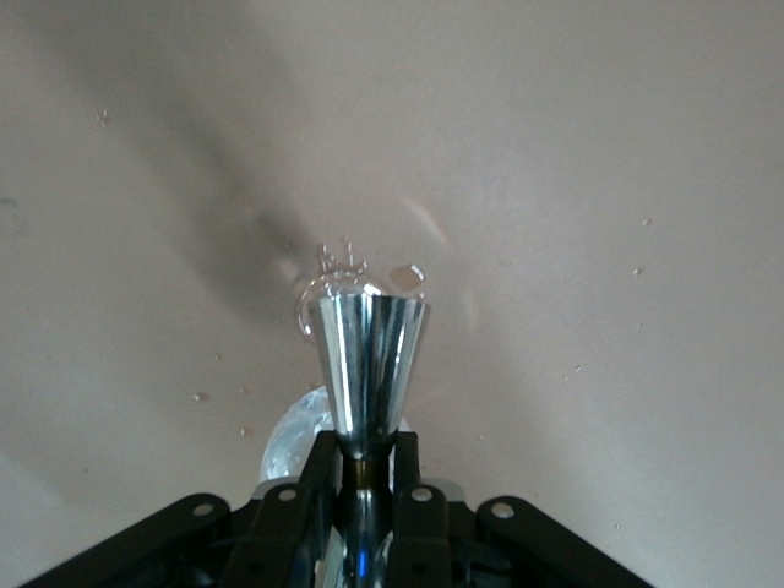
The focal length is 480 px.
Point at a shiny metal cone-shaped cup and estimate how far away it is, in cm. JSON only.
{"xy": [365, 333], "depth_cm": 14.0}
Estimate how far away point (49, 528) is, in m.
0.445
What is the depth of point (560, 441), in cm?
44.3
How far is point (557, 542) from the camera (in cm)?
9.9
